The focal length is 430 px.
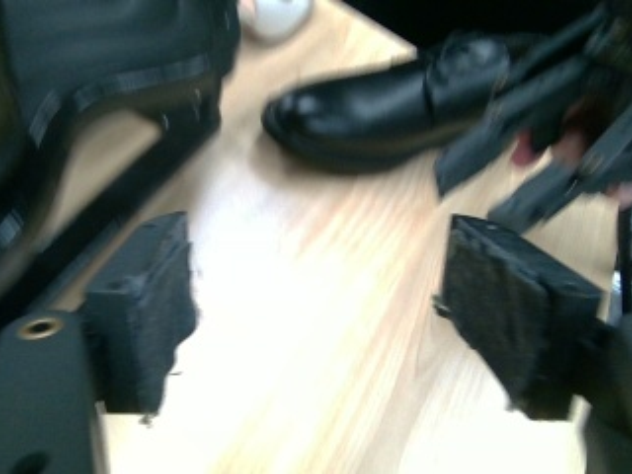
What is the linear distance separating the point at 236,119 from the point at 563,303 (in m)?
0.334

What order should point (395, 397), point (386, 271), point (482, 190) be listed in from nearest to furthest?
point (395, 397), point (386, 271), point (482, 190)

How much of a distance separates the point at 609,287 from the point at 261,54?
0.391 meters

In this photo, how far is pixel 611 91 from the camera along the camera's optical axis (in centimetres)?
22.2

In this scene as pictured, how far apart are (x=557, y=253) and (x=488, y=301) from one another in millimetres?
366

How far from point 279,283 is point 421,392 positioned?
0.394 ft

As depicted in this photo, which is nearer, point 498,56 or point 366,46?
point 498,56

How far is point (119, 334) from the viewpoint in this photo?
0.069m

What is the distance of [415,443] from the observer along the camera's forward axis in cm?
27.6

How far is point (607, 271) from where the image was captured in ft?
1.373

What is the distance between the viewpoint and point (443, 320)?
331 millimetres

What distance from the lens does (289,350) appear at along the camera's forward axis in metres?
0.278

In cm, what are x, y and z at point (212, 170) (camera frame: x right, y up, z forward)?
(-8.2, 5.2, 33.2)

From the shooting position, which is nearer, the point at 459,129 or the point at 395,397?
the point at 395,397

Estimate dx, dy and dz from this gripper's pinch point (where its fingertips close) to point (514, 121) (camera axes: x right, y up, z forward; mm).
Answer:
(100, 60, 114)

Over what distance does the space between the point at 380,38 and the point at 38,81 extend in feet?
1.336

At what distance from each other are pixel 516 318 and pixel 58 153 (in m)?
0.187

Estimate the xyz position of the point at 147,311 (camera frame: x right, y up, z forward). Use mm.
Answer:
(-30, -13, 73)

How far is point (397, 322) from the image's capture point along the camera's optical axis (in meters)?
0.316

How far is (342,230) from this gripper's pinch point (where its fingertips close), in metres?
0.233

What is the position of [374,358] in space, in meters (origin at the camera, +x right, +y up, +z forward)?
(0.039, -0.082, 0.296)

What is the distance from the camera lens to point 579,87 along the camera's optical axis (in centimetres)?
22.3

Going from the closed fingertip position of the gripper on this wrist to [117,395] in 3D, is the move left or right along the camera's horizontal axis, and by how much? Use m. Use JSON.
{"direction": "left", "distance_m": 0.034}

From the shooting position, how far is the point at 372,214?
0.362 metres

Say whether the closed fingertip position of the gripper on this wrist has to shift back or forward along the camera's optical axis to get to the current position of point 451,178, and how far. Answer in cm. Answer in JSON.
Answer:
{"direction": "forward", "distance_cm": 10.8}

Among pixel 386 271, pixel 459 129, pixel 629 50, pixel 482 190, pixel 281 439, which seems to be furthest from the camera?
pixel 482 190

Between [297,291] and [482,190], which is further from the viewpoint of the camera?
[482,190]
